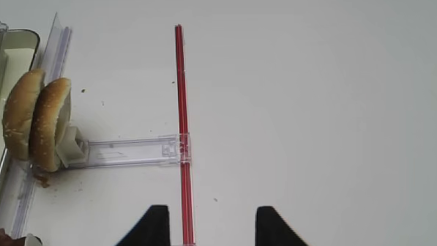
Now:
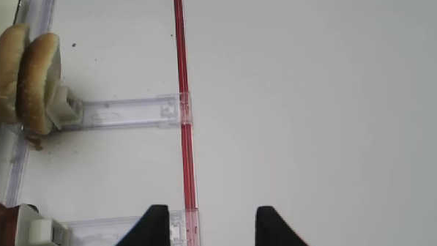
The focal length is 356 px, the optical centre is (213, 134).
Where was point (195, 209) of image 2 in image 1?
[192, 244]
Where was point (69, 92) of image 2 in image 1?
[78, 132]
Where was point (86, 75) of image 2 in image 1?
[93, 117]
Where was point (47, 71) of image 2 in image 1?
[59, 111]
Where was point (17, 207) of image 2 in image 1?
[23, 238]
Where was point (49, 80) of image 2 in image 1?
[60, 120]
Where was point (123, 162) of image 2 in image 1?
[125, 198]
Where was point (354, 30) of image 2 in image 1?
[341, 78]
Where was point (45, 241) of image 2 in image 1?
out of view
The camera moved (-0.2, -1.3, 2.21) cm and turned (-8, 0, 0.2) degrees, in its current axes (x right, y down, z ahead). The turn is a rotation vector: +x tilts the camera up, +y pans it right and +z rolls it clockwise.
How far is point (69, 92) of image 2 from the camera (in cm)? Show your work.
Match in image 1: (78, 132)
Lens distortion: small
With the camera's turn undone = (78, 132) rotated by (8, 0, -0.2) degrees = (76, 82)
Shift in y = 82 − 92 = -10 px
Pixels from centre = 82 − 134 = -52 px
Depth = (focal length × move down − pixels from centre × move ahead) ÷ shift = (356 × (-1.3) − (-52) × 2.21) ÷ (-10) = (-462.8 − (-114.92)) ÷ (-10) = -347.88 ÷ (-10) = 34.8 cm
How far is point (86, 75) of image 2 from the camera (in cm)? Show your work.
Match in image 1: (93, 117)
Lens distortion: small
With the camera's turn undone = (93, 117) rotated by (8, 0, -0.2) degrees = (91, 67)
Shift in y = 67 − 75 = -8 px, too small to triangulate
Depth ≈ 39.9 cm
